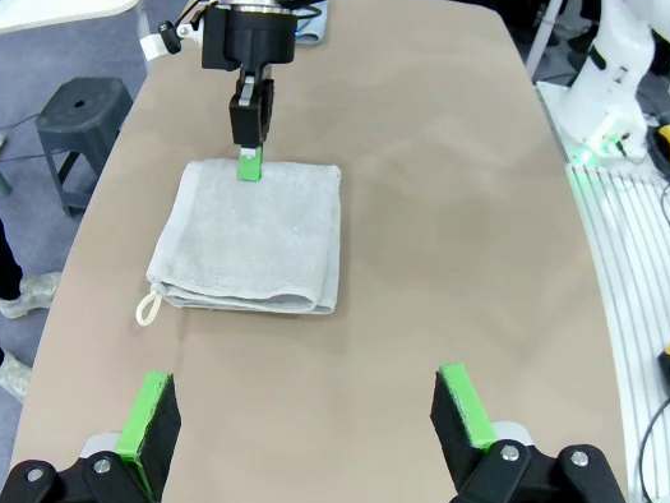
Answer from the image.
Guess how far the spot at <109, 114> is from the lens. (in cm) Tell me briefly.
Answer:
124.1 cm or so.
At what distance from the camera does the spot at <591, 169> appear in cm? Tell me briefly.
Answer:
It's about 78.4 cm away.
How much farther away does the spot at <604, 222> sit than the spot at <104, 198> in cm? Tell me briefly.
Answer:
22.4 cm behind.
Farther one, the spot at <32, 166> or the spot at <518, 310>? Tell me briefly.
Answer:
The spot at <32, 166> sits farther back.
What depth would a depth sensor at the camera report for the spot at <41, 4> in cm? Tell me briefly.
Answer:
About 78.4 cm.
